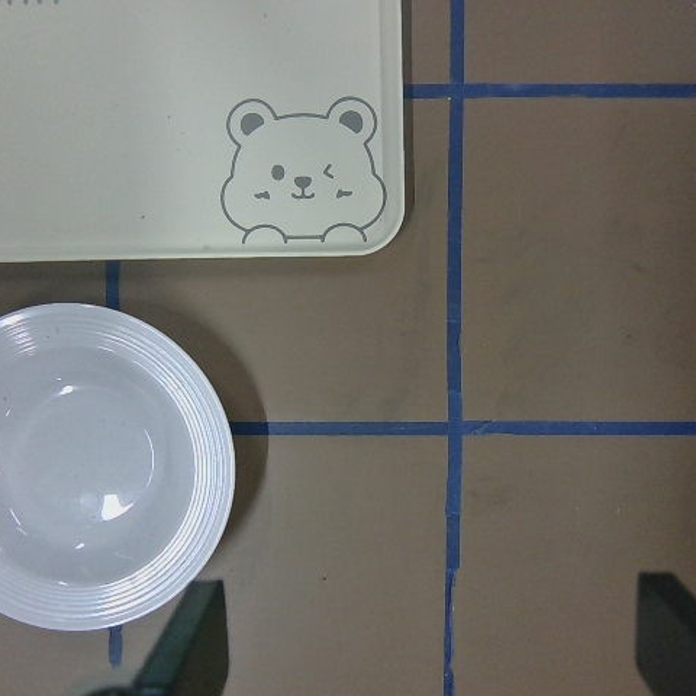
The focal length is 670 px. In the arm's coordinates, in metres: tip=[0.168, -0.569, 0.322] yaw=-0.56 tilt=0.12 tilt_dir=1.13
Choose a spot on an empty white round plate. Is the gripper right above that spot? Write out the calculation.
Empty white round plate: pixel (70, 464)
Going straight down, the gripper lands at: (402, 438)
Error right in the picture ≈ -0.240 m
Error up in the picture ≈ -0.015 m
Picture right, in the arm's axes = (cos(yaw), sin(yaw)) = (cos(-0.56), sin(-0.56)) = (0.847, -0.531)
Picture up, in the arm's axes = (-sin(yaw), cos(yaw)) = (0.531, 0.847)
Move = error right × picture right + error up × picture up = -0.240 × (0.847, -0.531) + (-0.015) × (0.531, 0.847) = (-0.211, 0.115) m
Target = tip + move = (0.168, -0.569) + (-0.211, 0.115) = (-0.043, -0.454) m
Distance to move = √((-0.211)² + 0.115²) = 0.240 m
Lined up (within 0.02 m)? 0.240 ≥ 0.02, so no
